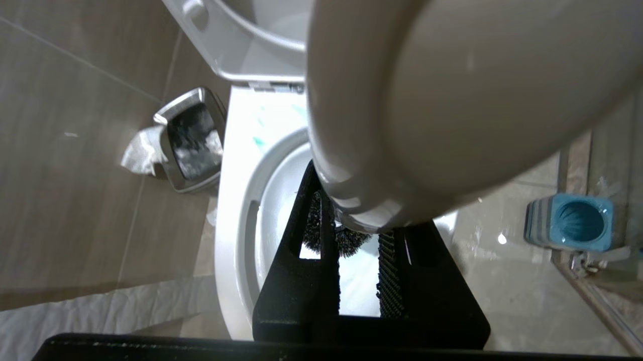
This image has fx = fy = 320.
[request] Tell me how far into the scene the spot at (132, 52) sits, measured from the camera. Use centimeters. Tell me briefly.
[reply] Estimated at 71.2cm.
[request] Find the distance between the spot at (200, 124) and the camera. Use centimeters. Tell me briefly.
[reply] 84.3cm from the camera.
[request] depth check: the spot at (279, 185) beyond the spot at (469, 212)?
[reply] No.
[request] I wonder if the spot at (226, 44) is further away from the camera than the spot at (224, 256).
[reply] No.
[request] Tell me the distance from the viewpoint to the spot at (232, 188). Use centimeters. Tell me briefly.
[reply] Approximately 54.9cm.
